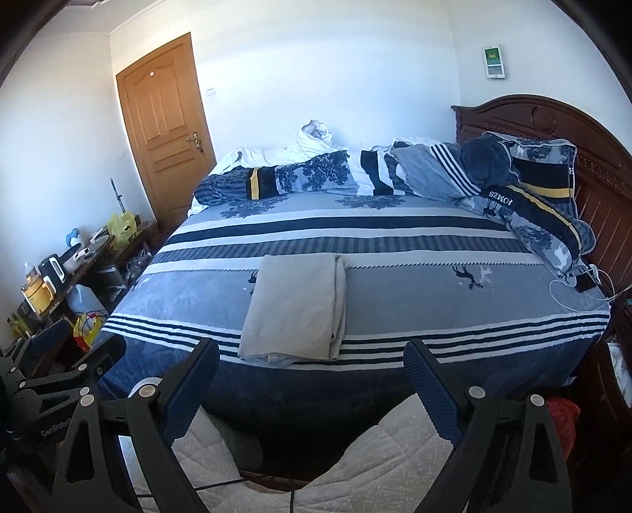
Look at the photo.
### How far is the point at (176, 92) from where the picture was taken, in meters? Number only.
1.563

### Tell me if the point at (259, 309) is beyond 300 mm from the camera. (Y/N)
Y

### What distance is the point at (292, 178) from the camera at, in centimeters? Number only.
121.1

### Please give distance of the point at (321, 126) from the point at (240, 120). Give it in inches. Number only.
35.0

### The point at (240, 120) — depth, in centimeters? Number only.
180.3

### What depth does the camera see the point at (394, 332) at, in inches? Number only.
19.7

